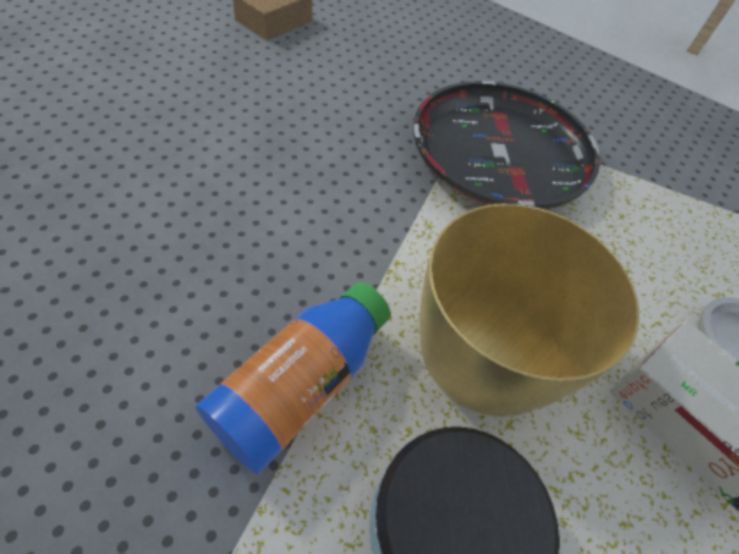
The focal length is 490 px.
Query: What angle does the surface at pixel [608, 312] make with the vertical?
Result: 5°.
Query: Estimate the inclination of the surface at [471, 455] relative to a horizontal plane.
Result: 0°.
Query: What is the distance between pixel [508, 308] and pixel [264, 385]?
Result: 174 mm.
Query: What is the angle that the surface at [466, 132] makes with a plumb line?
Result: 90°.
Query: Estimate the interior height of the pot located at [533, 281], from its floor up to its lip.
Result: 71 mm.
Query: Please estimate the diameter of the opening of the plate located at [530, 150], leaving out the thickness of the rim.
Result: 150 mm.
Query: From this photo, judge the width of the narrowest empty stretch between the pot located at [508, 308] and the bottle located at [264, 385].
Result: 17 mm.
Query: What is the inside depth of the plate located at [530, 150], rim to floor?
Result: 15 mm.
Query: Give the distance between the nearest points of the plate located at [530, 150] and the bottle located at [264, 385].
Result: 128 mm.
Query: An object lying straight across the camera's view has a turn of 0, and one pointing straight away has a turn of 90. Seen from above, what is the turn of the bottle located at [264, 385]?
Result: 50°.
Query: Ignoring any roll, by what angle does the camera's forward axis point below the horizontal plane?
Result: 54°.
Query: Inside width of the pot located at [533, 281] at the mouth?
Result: 107 mm.
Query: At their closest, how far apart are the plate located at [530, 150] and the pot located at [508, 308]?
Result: 63 mm.
